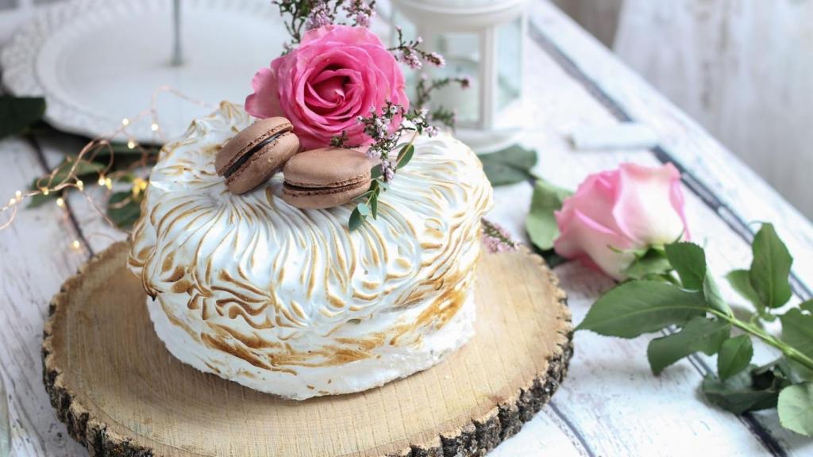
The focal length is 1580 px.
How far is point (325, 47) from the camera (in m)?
0.825
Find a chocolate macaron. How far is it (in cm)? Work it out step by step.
Location: (325, 177)
Edges: (282, 188), (370, 167)
Apparent size = sqrt((370 - 282)^2 + (188 - 167)^2) = 90 px
Real size: about 4.6 cm
Depth = focal length * real size / apparent size = 1580 * 4.6 / 90 = 80.8 cm
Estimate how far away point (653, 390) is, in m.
0.891
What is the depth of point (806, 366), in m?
0.861
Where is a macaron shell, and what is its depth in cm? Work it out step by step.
Location: (324, 196)
Edges: (283, 200), (369, 187)
Apparent size = sqrt((369 - 283)^2 + (200 - 187)^2) = 87 px
Real size: about 4.4 cm
Depth = focal length * real size / apparent size = 1580 * 4.4 / 87 = 79.9 cm
